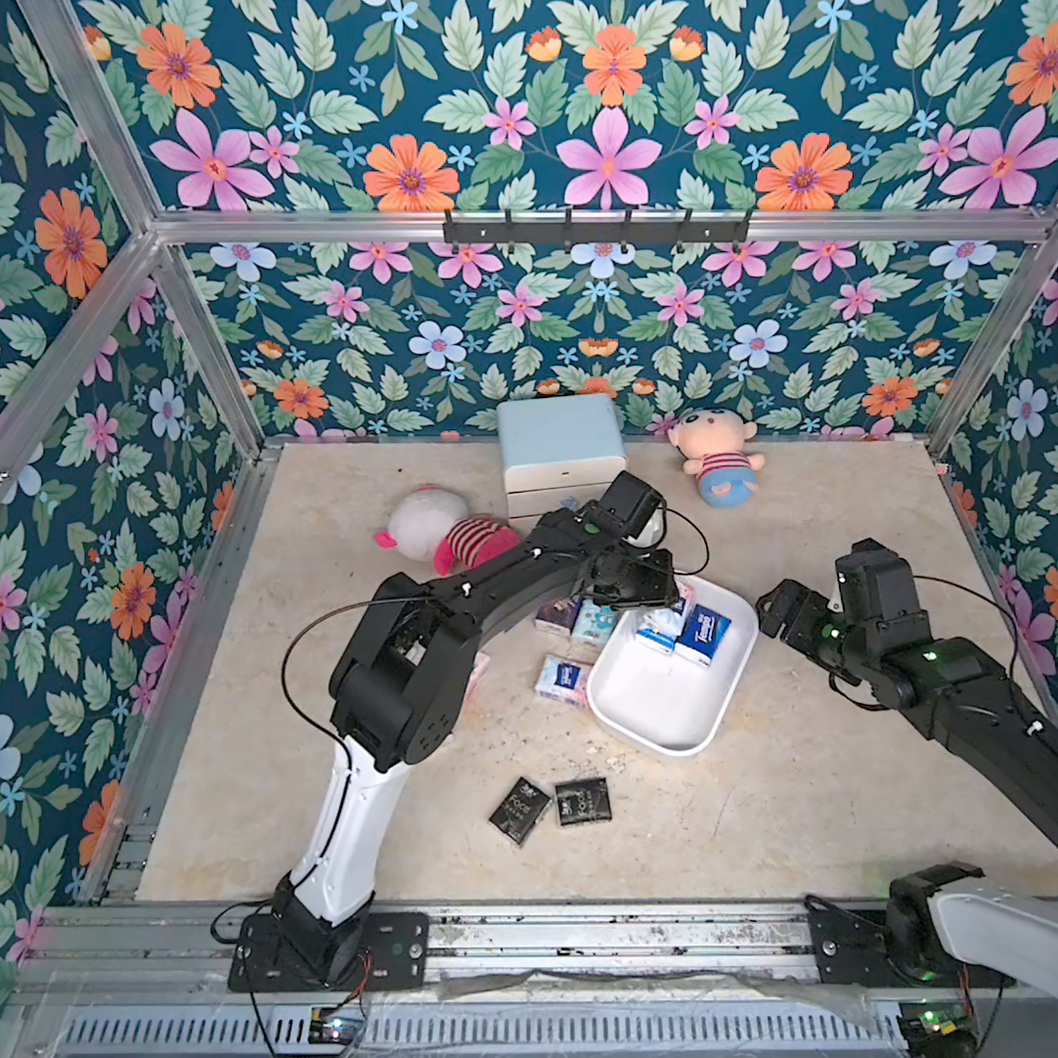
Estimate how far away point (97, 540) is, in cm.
88.6
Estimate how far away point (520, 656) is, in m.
0.965
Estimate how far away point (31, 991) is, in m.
0.743
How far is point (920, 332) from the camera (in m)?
1.103
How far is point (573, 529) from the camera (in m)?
0.727
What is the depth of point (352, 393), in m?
1.191
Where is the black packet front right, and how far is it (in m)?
(579, 801), 0.833 m
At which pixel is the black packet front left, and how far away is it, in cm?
(523, 803), 83.0 cm
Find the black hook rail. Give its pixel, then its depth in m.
(508, 233), 0.939 m
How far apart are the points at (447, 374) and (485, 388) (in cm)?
6.6
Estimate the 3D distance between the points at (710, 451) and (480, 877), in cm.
68.3
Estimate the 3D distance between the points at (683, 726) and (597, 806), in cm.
15.8
